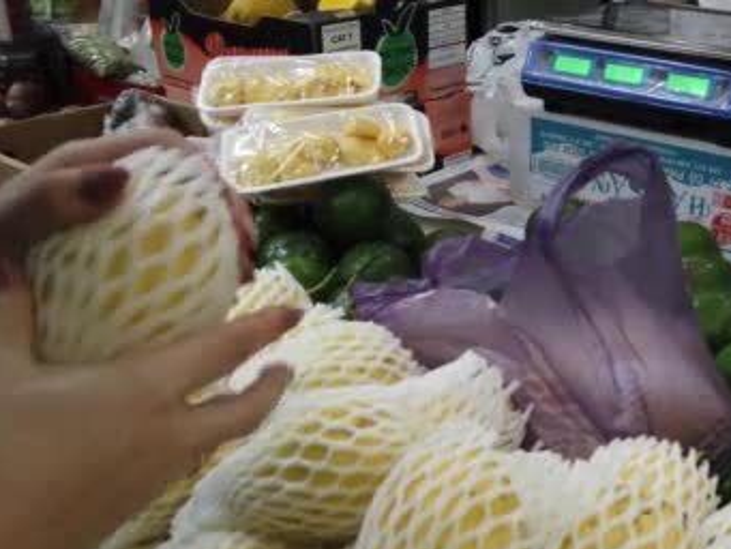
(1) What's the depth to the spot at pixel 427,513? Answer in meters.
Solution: around 0.68 meters
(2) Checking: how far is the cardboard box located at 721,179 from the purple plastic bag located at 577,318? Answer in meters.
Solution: around 0.49 meters
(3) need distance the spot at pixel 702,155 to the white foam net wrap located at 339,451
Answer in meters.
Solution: around 0.65 meters
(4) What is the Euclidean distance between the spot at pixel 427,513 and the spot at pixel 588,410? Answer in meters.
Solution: around 0.18 meters
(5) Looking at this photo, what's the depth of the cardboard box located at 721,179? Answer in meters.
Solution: around 1.28 meters
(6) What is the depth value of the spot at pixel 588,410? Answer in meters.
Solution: around 0.83 meters
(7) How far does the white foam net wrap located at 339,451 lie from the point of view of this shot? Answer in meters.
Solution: around 0.73 meters
